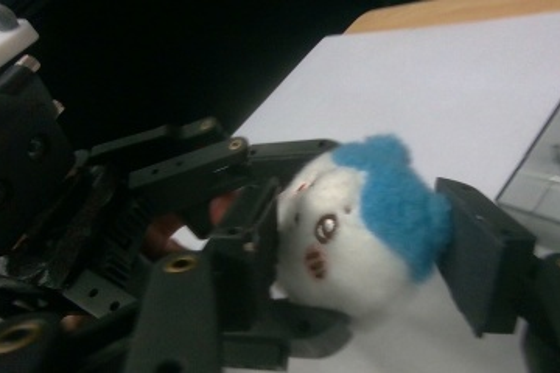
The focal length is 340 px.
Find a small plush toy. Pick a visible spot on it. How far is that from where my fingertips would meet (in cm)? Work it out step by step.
Where the fingertips would meet: pixel (347, 212), depth ≈ 11.2 cm
Small plush toy: pixel (364, 218), depth ≈ 8.7 cm
Forward = object depth − fingertip depth = 8.7 − 11.2 = -2.5 cm
Right of the fingertips ≈ 0.2 cm
Down from the fingertips ≈ 0.0 cm
Distance = √(forward² + right² + down²) = √((-2.5)² + 0.2² + 0.0²) = 2.5 cm
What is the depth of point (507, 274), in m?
0.07
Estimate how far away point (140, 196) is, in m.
0.13
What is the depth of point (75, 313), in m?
0.10
